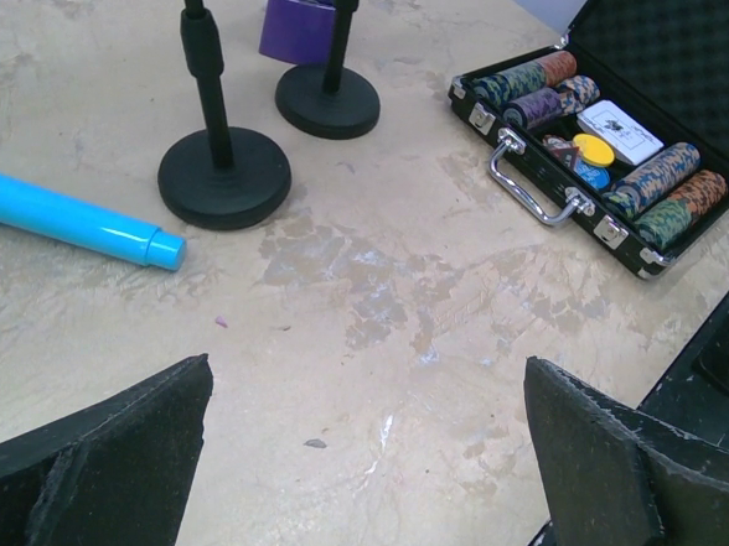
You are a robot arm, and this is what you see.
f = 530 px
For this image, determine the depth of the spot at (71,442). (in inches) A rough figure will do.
about 3 in
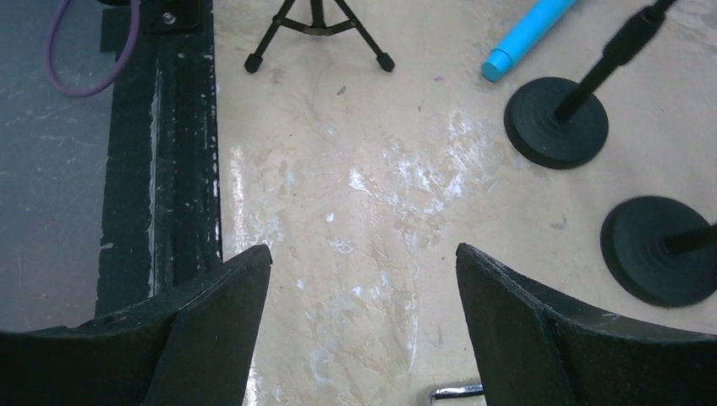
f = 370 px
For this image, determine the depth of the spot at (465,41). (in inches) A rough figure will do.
about 17 in
